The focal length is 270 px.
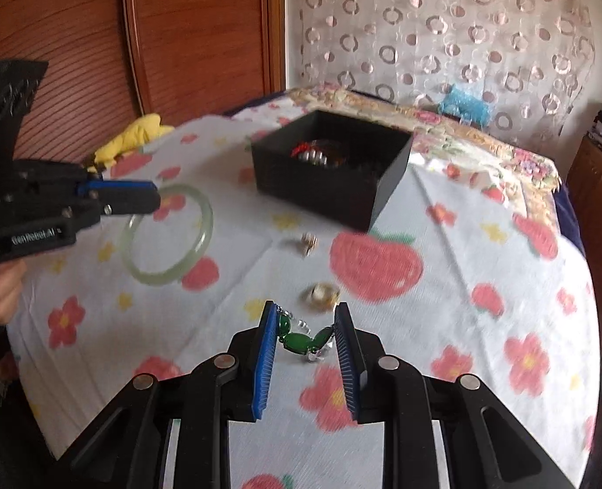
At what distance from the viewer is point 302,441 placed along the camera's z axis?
125mm

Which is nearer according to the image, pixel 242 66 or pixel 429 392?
pixel 429 392

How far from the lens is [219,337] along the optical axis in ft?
0.56

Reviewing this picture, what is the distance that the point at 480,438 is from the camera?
40mm

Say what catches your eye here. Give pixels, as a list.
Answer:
- green bracelet (301, 339)

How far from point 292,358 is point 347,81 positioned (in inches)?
87.66

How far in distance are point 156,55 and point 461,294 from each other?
3.423 ft

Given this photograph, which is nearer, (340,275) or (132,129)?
(340,275)

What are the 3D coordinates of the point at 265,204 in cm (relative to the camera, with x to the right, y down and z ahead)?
(-3.5, -4.0, 26.6)

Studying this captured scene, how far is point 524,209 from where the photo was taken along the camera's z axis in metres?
0.69

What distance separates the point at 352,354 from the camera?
0.268 ft

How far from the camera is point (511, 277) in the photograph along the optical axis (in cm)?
19.7

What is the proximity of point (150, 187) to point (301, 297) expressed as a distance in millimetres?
132

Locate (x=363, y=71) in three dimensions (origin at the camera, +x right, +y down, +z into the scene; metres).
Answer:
(0.474, -1.340, 1.746)

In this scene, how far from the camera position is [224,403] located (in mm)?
65

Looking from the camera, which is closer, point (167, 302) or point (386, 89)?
point (167, 302)

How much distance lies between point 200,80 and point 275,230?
98.5cm

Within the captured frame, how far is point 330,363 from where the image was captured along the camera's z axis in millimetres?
159
